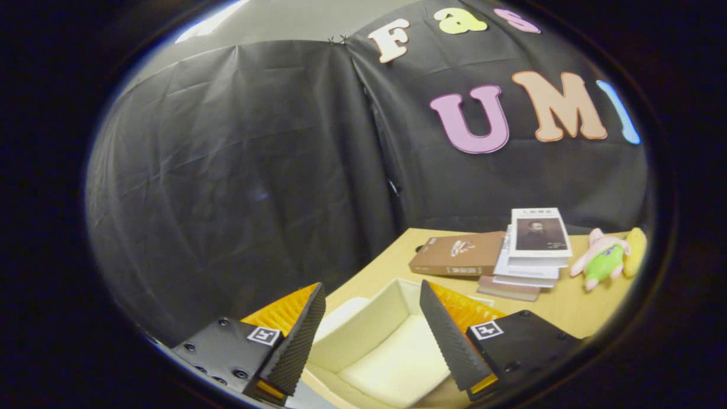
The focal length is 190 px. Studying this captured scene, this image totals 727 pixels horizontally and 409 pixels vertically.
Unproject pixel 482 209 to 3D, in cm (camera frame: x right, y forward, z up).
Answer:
(53.5, 76.0, -2.4)

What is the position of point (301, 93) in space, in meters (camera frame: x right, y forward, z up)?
(-0.295, 0.740, 0.596)

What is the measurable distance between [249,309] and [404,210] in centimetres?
93.8

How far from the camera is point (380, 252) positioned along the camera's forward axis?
37.90 inches

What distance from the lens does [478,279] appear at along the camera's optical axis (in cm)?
42.0

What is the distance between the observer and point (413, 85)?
75.3cm

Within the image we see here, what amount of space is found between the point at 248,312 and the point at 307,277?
1.027 ft

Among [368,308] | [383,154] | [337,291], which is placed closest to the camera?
[368,308]

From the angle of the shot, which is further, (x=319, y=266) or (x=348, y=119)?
(x=348, y=119)

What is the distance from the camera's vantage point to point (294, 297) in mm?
112

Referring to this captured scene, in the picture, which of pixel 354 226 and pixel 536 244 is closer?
pixel 536 244

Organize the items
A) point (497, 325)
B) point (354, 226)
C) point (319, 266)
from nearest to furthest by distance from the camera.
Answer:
point (497, 325) → point (319, 266) → point (354, 226)

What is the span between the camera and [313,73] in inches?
30.38

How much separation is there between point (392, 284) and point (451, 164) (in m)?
0.698

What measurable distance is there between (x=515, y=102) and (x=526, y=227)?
0.535m

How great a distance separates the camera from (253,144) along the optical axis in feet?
2.030

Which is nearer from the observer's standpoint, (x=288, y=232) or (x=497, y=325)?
(x=497, y=325)

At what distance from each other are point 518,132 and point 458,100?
0.962 ft

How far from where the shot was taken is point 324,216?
0.796m

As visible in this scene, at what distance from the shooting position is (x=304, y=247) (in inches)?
28.79

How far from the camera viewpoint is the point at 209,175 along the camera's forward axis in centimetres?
50.9

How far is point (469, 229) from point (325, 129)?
2.842ft

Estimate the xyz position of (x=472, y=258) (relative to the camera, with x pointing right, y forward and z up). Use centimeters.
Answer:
(28.2, 42.8, -16.1)
